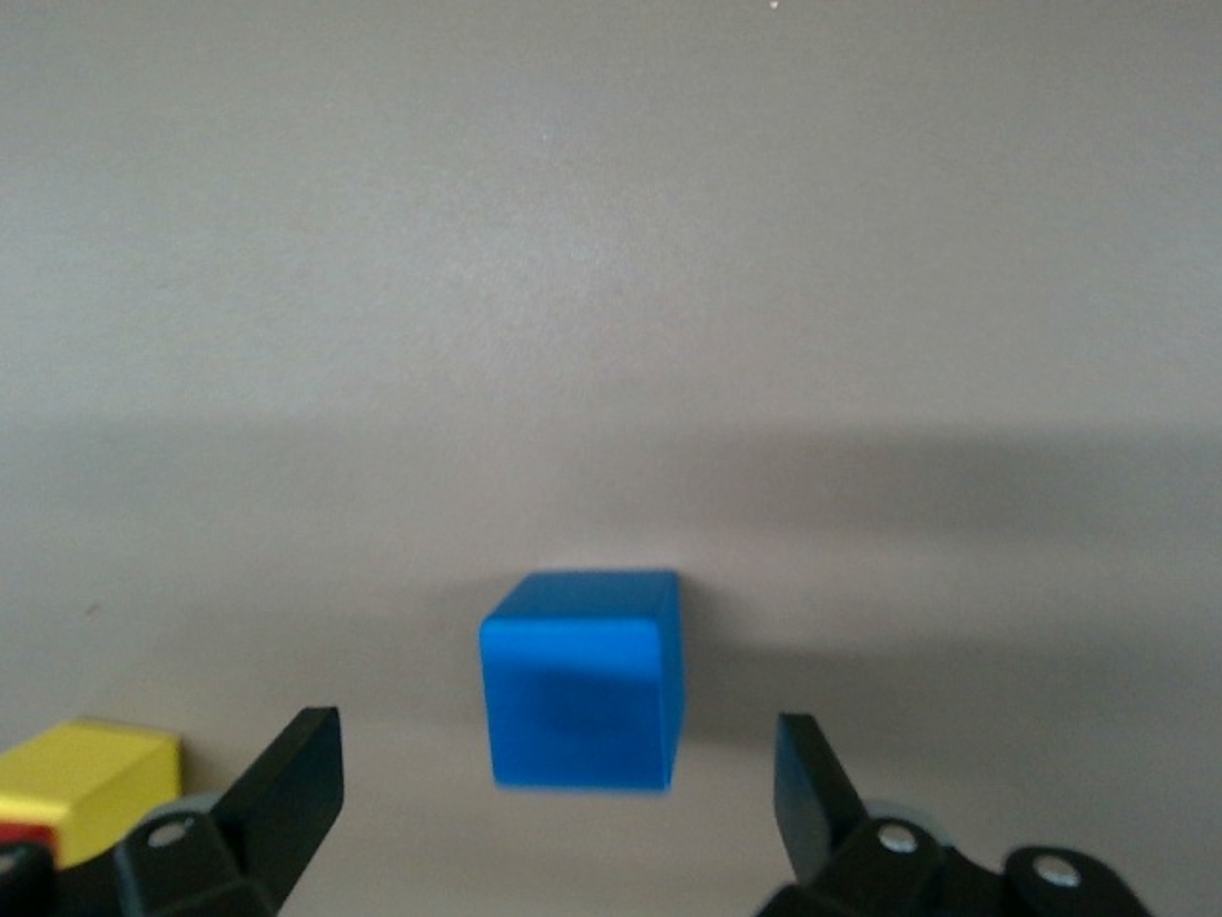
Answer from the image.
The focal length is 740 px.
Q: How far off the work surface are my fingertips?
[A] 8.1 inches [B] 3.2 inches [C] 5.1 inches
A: [B]
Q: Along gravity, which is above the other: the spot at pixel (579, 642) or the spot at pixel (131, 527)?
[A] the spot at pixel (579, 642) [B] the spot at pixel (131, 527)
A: [A]
